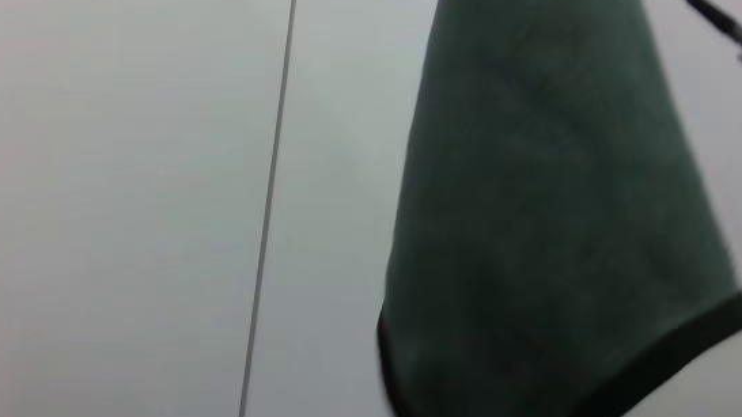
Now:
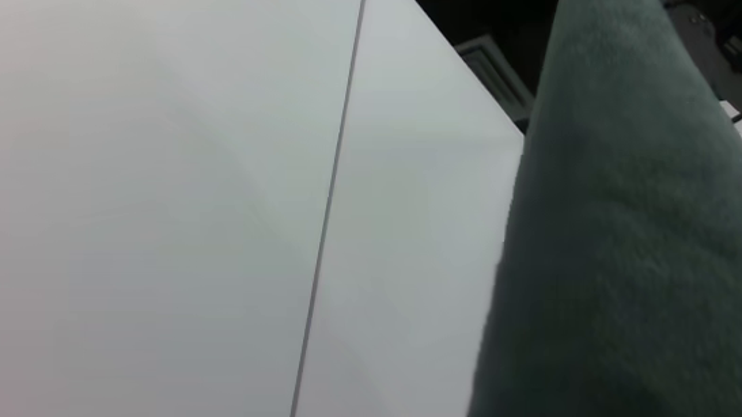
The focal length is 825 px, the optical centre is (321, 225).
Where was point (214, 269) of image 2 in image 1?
[182, 24]
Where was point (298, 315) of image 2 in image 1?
[274, 73]
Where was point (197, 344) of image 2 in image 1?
[171, 100]
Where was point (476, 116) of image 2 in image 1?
out of view
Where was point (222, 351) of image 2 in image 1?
[197, 107]
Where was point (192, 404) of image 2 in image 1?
[171, 158]
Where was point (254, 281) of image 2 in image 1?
[226, 37]
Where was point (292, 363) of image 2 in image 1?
[271, 121]
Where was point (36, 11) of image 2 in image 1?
out of view
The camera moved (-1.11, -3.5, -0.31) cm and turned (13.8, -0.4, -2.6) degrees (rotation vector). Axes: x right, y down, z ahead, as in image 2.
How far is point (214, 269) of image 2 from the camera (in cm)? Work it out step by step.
Match in image 1: (182, 24)
Lens distortion: small
Corrected for the turn = (182, 24) rotated by (-13.8, 0.4, 2.6) degrees = (196, 221)
Parallax in y = 221 - 269 = -48 px
Pixels from centre = 221 - 225 = -4 px
Depth = (focal length · move down - pixels from centre · move ahead) / parallax = (825 · (-3.5) - (-4) · (-0.31)) / (-48) = (-2887.5 - 1.24) / (-48) = -2888.74 / (-48) = 60.2 cm
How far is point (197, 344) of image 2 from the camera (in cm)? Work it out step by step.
Match in image 1: (171, 100)
Lens distortion: small
Corrected for the turn = (171, 100) rotated by (-13.8, 0.4, 2.6) degrees = (179, 293)
Parallax in y = 293 - 344 = -51 px
Pixels from centre = 293 - 225 = 68 px
Depth = (focal length · move down - pixels from centre · move ahead) / parallax = (825 · (-3.5) - 68 · (-0.31)) / (-51) = (-2887.5 - (-21.08)) / (-51) = -2866.42 / (-51) = 56.2 cm
